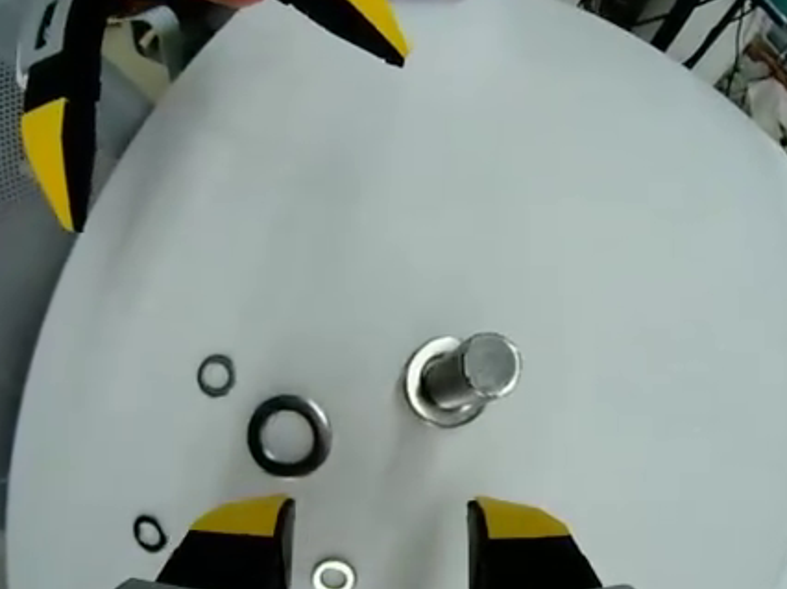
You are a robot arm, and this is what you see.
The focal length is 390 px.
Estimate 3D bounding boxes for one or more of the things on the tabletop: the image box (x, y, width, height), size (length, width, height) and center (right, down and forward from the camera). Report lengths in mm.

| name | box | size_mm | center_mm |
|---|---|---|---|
| metal bolt | [421, 332, 100, 78] | [18, 18, 67] | [22, 29, 132] |

